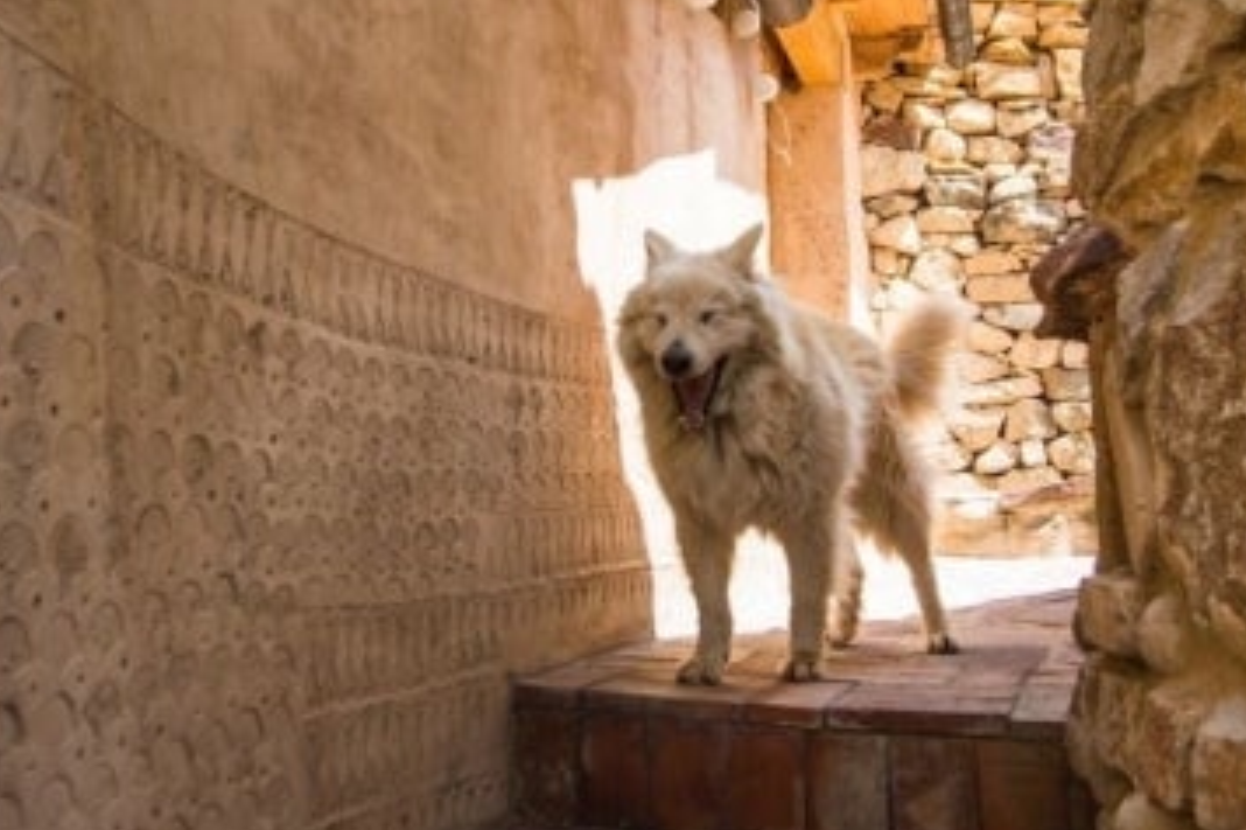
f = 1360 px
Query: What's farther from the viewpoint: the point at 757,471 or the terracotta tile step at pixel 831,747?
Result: The point at 757,471.
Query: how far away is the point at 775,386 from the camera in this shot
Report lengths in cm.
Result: 254.0 centimeters.
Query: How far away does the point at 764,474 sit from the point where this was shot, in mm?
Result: 2505 millimeters.
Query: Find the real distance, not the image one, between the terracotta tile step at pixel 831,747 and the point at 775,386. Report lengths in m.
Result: 0.693 meters.
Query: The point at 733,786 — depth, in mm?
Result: 2118 millimeters.
